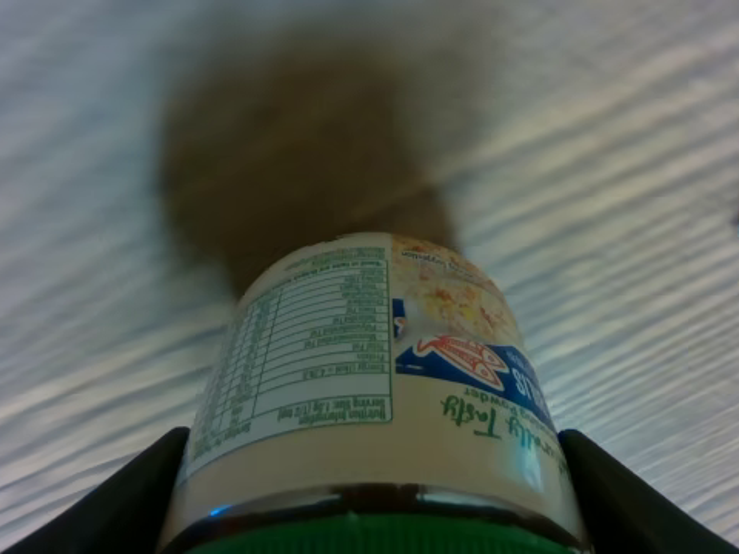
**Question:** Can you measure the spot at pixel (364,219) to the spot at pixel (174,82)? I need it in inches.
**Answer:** I get 2.0 in.

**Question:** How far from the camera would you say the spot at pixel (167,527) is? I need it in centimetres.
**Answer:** Approximately 6.3 cm.

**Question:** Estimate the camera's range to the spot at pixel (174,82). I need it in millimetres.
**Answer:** The camera is 104 mm from the spot at pixel (174,82).

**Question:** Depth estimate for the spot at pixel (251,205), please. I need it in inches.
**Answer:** The camera is 4.6 in from the spot at pixel (251,205).

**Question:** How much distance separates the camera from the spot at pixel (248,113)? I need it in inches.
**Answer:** About 4.3 in.

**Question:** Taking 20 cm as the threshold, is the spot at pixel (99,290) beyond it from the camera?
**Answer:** No.

